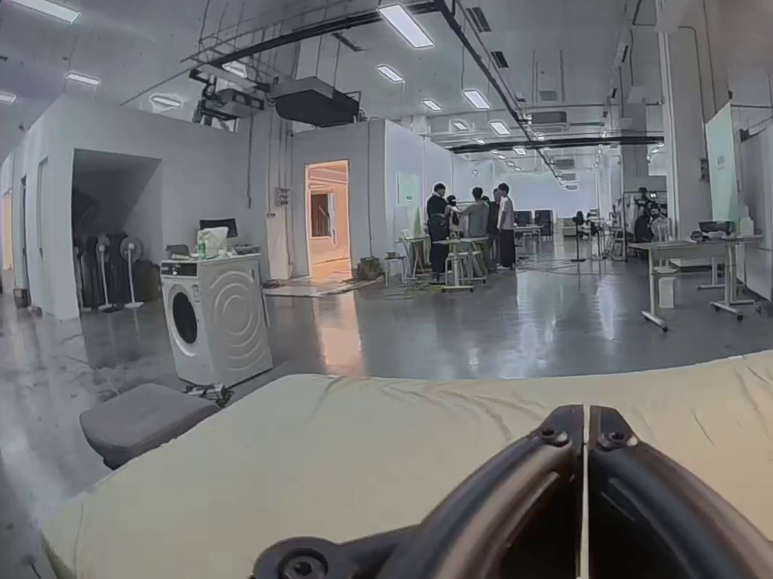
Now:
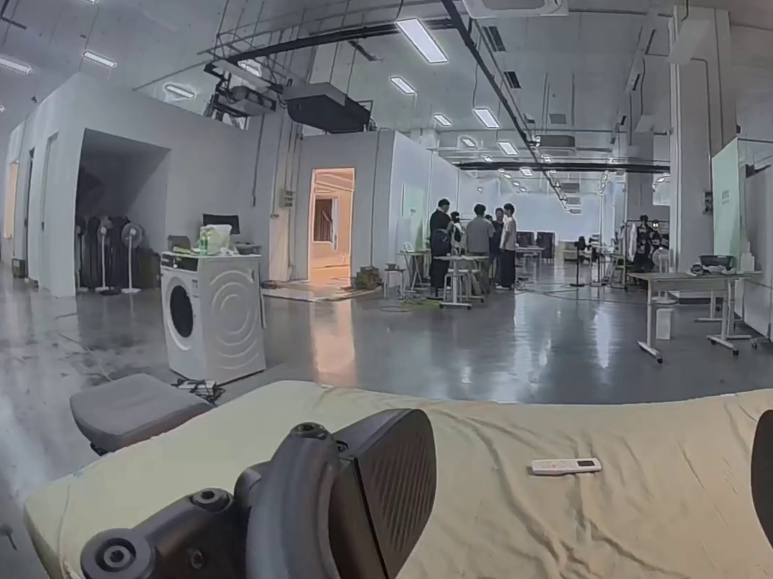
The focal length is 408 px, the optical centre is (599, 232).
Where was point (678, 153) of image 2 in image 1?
[671, 123]
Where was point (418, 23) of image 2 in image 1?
[401, 9]
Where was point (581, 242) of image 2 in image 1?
[579, 217]
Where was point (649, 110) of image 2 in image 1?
[639, 81]
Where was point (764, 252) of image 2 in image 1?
[763, 215]
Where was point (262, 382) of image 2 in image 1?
[269, 379]
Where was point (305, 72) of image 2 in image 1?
[290, 68]
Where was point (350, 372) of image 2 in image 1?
[358, 362]
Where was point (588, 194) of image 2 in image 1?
[584, 169]
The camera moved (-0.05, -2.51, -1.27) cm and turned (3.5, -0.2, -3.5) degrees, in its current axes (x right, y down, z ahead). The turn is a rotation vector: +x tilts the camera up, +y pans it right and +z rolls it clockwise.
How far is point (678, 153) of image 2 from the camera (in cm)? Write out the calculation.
Same point in image 1: (671, 123)
Lens distortion: small
With the camera's turn undone = (671, 123) rotated by (-3.5, 0.2, 3.5) degrees = (677, 154)
Parallax in x = 677 - 678 = -1 px, too small to triangulate
Depth by eye: about 635.0 cm
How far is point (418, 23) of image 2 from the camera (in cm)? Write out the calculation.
Same point in image 1: (401, 9)
Lens distortion: too large to triangulate
Depth by eye: about 389.1 cm
